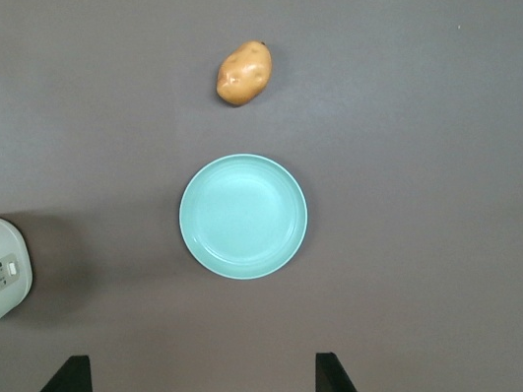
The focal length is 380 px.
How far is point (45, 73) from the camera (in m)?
0.583
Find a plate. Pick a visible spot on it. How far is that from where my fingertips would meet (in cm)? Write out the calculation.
Where the fingertips would meet: at (207, 349), depth ~ 15.5 cm
Plate: at (242, 218), depth ~ 60.6 cm
Forward = object depth - fingertip depth = 60.6 - 15.5 = 45.1 cm
Right of the fingertips ~ 2.9 cm
Down from the fingertips ~ -5.5 cm
Distance = sqrt(forward**2 + right**2 + down**2) = sqrt(45.1**2 + 2.9**2 + (-5.5)**2) = 45.5 cm
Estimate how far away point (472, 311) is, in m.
0.635
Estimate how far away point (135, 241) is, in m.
0.630
